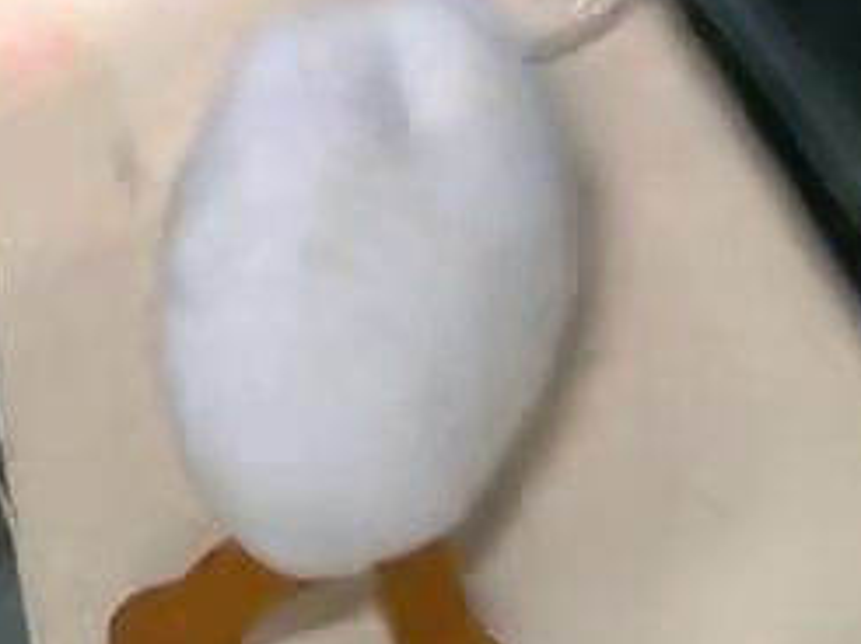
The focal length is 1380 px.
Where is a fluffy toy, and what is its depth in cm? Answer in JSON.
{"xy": [372, 246], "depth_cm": 20.4}
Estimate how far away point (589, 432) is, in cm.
18.5
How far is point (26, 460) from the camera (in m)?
0.206
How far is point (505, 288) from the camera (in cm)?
19.6
